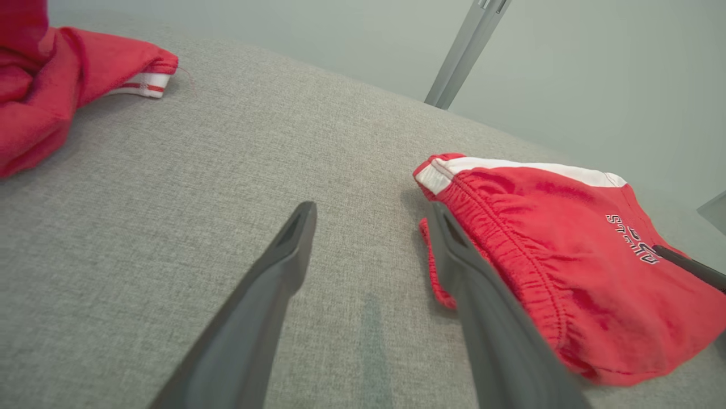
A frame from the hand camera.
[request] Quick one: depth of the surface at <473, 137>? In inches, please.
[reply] About 12.2 inches
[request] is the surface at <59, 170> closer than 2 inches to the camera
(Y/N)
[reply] N
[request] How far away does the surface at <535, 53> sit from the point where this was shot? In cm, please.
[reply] About 55.0 centimetres
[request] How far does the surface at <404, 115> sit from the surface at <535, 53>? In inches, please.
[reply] About 17.8 inches
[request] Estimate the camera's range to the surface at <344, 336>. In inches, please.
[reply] About 4.8 inches
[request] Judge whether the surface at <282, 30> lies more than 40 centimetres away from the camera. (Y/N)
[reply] Y
